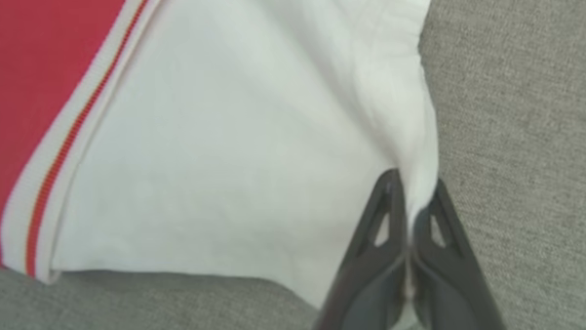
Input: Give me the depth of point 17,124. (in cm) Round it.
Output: 18
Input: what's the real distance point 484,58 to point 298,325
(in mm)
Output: 108
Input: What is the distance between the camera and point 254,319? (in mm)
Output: 157
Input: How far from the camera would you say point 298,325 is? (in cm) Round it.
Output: 15
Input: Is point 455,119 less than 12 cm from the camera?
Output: no
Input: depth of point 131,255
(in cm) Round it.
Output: 17
